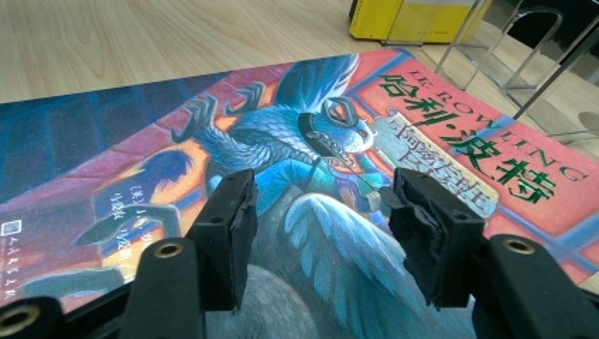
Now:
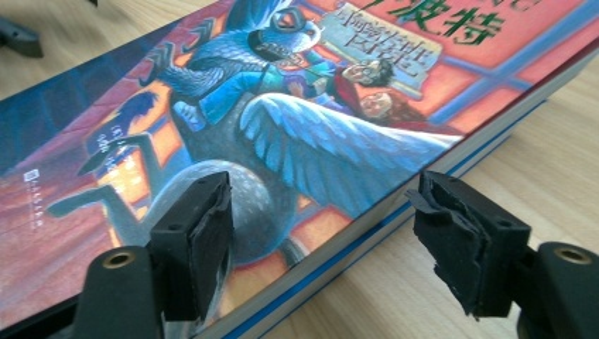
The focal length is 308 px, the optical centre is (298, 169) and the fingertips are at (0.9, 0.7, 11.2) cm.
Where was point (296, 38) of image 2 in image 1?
[348, 135]
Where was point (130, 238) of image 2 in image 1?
out of view
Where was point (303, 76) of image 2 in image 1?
[355, 184]
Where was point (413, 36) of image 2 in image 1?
[467, 172]
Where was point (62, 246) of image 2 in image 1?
out of view
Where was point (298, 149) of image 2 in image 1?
[351, 275]
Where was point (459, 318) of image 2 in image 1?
out of view
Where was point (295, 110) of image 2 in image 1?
[347, 224]
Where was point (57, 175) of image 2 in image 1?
[47, 237]
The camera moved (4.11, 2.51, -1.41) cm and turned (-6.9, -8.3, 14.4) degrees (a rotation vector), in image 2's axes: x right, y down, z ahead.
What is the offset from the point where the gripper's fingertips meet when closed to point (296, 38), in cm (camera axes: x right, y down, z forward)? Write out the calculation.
Same point in image 1: (348, 135)
Lens distortion: small
Without the rotation = (348, 135) rotated by (6.9, 8.3, -14.4) degrees = (381, 77)
Parallax in x = 381 − 296 = 85 px
Pixels from centre = 381 − 298 = 83 px
Depth = (focal length × move right − pixels from centre × move ahead) / parallax = (308 × 4.11 − 83 × (-1.41)) / 85 = (1265.88 − (-117.03)) / 85 = 1382.91 / 85 = 16.3 cm
Right of the camera = (x − centre x) × depth / focal length = (296 − 298) × 16.3 / 308 = -0.1 cm
Down from the camera = (y − centre y) × depth / focal length = (38 − 169) × 16.3 / 308 = -6.9 cm
Offset = (right, down, depth) − fingertips = (-0.1, -6.9, 16.3) − (0.9, 0.7, 11.2) = (-1.0, -7.6, 5.1) cm
Between the fingers? no
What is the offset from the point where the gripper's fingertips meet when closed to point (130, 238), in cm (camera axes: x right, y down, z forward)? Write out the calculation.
Same point in image 1: out of view, so can't triangulate
Estimated depth ≈ 10.7 cm
Right of the camera = (x − centre x) × depth / focal length = (130 − 298) × 10.7 / 308 = -5.8 cm
Down from the camera = (y − centre y) × depth / focal length = (238 − 169) × 10.7 / 308 = 2.4 cm
Offset = (right, down, depth) − fingertips = (-5.8, 2.4, 10.7) − (0.9, 0.7, 11.2) = (-6.7, 1.7, -0.5) cm
Between the fingers? no
